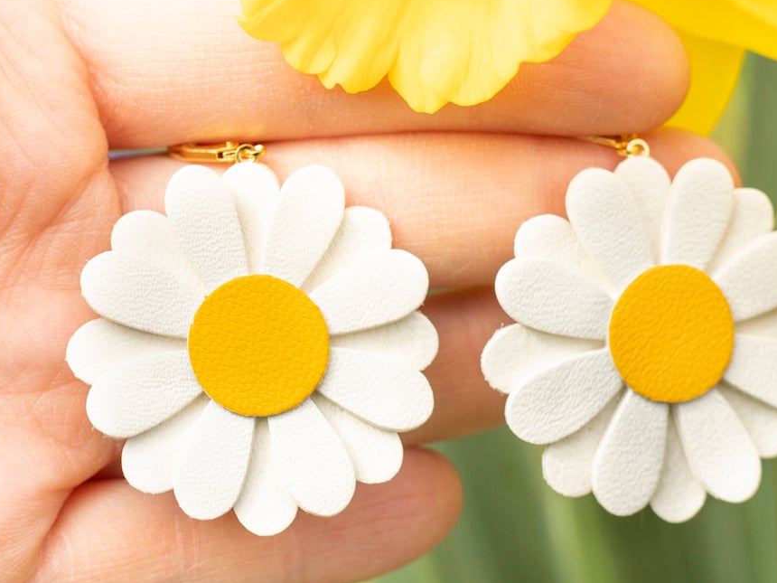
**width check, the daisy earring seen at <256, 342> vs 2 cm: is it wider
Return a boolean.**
True

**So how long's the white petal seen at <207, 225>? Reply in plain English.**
That's around 1.4 cm.

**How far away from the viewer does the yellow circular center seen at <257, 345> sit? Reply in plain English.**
Approximately 23.5 cm.

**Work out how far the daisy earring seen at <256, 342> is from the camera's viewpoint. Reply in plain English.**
23.5 cm, roughly.

